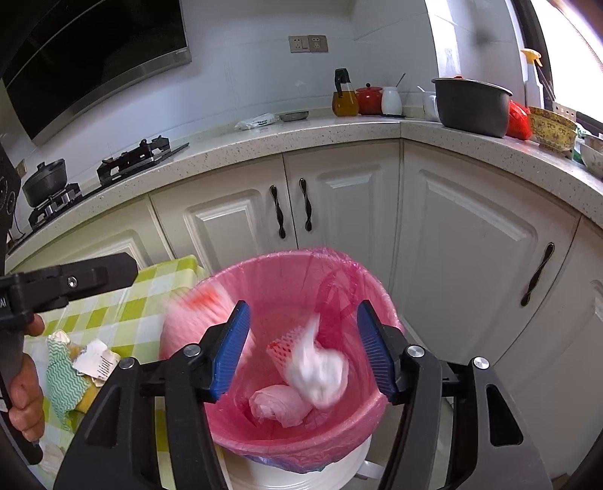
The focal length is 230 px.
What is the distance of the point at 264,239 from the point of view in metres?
0.536

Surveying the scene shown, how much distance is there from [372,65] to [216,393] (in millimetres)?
1121

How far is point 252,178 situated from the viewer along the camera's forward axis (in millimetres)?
455

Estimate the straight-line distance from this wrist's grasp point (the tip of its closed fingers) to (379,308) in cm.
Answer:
12.1

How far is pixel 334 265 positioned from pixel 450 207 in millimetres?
326

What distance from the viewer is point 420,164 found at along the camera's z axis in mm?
468

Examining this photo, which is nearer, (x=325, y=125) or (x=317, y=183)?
(x=325, y=125)

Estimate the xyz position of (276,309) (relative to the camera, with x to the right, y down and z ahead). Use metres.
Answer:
(-0.041, 0.092, 0.344)

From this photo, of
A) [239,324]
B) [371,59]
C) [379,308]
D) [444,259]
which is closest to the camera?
[239,324]

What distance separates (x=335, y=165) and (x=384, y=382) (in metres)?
0.484

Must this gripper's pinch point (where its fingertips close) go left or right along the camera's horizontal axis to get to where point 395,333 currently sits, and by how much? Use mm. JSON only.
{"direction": "right", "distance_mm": 38}

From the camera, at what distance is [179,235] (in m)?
0.466

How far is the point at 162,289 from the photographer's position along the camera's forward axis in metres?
0.379

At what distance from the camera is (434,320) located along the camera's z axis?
0.557 metres

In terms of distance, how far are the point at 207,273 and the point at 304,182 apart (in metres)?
0.296

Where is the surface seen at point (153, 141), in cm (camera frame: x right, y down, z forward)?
(-44.3, -31.9, 53.3)

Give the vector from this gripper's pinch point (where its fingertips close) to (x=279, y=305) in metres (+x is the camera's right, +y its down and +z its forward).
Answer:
(-0.037, 0.047, 0.211)

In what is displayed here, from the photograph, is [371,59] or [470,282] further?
[371,59]

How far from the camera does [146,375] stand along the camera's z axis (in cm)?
6.3

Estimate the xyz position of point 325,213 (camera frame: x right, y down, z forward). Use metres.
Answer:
(0.052, -0.084, 0.549)

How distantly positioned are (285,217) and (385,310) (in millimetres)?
362

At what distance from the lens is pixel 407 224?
590mm

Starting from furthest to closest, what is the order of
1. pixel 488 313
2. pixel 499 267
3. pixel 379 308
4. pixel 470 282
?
pixel 470 282, pixel 488 313, pixel 499 267, pixel 379 308

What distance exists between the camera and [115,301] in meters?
0.360

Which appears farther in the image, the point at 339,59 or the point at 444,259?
the point at 339,59

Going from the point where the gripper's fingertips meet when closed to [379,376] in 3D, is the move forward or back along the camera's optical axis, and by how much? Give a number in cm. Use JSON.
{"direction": "back", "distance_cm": 5.0}

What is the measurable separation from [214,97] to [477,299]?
1113 mm
